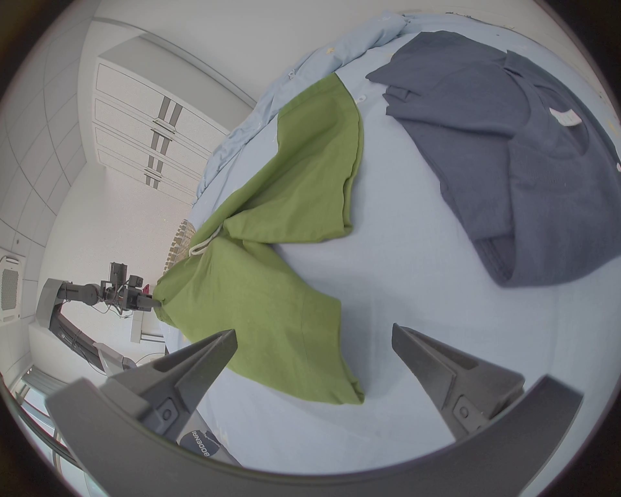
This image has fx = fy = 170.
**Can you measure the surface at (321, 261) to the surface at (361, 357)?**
8.7 cm

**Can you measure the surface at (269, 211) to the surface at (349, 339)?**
17.5 cm

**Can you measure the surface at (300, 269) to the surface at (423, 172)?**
14.6 cm

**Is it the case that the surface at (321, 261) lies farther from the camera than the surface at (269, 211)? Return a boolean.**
false

